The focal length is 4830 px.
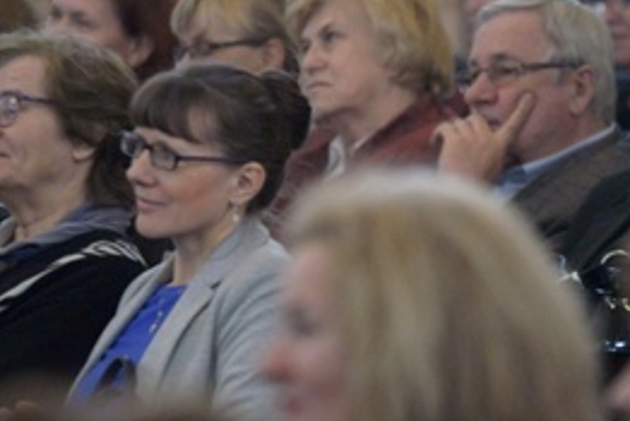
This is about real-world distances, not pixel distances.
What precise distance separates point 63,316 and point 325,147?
249cm

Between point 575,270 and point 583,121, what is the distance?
84 cm

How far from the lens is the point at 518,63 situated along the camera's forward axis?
30.0 ft

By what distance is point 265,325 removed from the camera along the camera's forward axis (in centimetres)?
718

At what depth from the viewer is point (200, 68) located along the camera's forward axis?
7660 mm

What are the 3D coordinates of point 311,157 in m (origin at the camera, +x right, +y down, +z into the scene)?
(-0.01, -0.11, 10.23)

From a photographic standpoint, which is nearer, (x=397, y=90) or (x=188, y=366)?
(x=188, y=366)

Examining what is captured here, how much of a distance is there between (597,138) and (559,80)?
5.2 inches

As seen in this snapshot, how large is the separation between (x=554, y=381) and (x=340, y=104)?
16.4ft

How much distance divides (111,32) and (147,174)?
3.10 m

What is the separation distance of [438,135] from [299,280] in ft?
14.5

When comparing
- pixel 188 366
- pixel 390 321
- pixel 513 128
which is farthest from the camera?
pixel 513 128

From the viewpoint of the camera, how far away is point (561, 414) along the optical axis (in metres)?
4.48

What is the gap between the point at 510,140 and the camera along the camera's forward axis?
910cm

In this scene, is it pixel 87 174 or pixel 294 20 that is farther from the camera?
pixel 294 20

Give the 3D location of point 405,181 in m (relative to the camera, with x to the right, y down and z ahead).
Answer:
(0.09, -0.03, 4.77)

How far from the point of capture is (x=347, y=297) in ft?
14.9

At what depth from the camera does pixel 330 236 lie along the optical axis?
15.3ft

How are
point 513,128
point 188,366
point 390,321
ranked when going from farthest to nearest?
1. point 513,128
2. point 188,366
3. point 390,321

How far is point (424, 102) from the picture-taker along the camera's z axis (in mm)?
9624

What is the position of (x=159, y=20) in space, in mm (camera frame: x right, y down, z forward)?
(-342, -419, 10641)

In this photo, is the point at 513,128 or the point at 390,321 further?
the point at 513,128

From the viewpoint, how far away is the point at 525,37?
30.2ft
